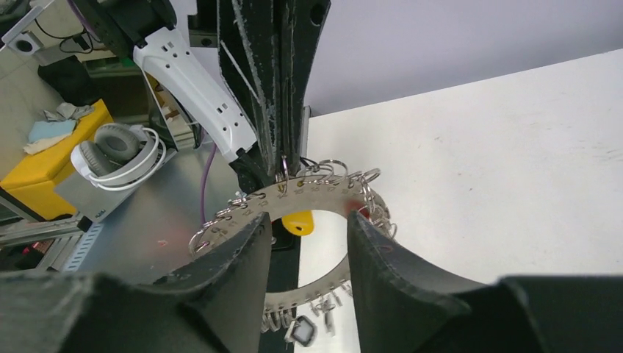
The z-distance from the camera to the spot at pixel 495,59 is 71.4 cm.
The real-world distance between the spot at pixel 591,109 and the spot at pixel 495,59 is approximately 24.2 cm.
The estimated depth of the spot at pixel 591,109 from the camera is 53.5 cm.
